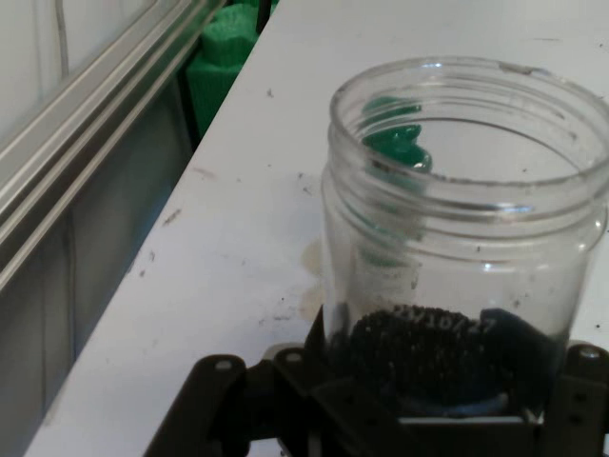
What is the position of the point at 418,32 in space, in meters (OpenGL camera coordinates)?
(0.119, 0.205, -0.606)

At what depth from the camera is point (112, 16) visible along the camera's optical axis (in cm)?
69.9

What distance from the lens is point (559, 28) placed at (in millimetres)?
597

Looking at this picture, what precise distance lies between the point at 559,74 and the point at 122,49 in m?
0.45

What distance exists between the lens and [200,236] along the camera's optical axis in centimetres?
38.8

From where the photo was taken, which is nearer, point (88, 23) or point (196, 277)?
point (196, 277)

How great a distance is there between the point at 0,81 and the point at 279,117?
267 mm

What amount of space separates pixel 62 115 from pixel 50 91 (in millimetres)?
79

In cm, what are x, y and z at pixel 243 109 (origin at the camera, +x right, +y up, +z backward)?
(-5.4, 10.5, -50.8)

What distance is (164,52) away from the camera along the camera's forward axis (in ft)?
2.22

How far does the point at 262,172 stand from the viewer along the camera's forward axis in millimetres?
439

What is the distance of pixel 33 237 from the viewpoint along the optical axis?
469 mm

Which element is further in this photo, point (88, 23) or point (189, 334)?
point (88, 23)

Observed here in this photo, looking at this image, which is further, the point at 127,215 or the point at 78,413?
the point at 127,215

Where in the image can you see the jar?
(456, 238)

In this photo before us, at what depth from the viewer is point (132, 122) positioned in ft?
2.02

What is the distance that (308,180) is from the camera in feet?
1.41

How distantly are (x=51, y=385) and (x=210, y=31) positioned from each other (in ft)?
1.58
